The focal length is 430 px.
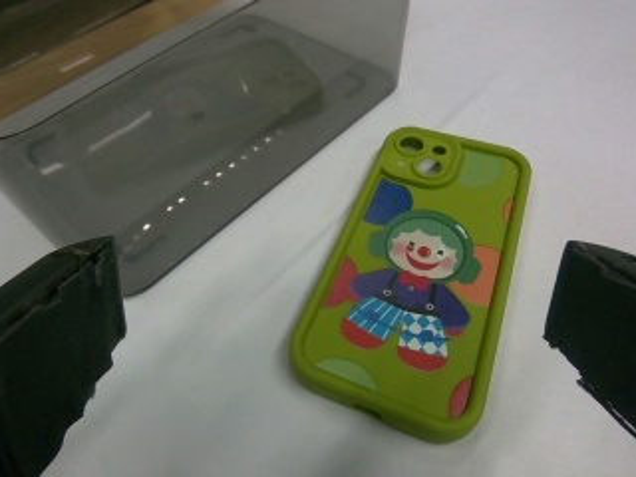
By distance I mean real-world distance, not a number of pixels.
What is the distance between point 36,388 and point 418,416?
0.127m

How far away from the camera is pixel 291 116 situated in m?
0.265

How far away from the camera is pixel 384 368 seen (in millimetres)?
165

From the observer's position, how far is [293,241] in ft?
0.703

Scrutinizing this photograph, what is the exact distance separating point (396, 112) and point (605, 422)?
18.8 cm

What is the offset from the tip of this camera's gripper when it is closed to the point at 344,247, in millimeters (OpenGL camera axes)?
(9, 4, -83)

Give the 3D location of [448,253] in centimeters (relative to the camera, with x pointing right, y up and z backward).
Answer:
(5.7, -0.7, -19.4)

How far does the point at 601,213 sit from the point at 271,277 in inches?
6.43

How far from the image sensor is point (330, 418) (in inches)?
6.50

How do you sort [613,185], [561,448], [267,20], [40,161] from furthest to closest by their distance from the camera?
[267,20], [40,161], [613,185], [561,448]

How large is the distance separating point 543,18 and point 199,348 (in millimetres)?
329

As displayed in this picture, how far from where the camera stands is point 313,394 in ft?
0.560

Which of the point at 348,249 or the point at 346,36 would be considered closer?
the point at 348,249

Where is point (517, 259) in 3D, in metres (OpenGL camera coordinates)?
(0.092, -0.010, -0.203)

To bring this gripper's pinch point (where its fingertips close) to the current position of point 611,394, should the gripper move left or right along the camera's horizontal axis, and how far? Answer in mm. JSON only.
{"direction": "right", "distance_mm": 47}

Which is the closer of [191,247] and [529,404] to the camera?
[529,404]

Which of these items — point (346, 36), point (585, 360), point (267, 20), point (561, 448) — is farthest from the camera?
point (267, 20)

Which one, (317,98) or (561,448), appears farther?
(317,98)

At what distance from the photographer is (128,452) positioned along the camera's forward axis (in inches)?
6.28

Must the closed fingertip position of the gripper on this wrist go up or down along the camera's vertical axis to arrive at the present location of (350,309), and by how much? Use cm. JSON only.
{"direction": "down", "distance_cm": 2.1}

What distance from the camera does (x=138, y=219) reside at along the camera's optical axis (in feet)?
0.737

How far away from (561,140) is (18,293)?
0.267 metres

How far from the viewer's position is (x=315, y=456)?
0.516ft

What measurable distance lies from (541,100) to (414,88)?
0.076 meters

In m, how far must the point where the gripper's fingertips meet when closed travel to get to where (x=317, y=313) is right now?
0.069

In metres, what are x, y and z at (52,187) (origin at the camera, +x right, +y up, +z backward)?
(-0.154, 0.030, -0.242)

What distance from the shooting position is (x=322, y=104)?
27.2cm
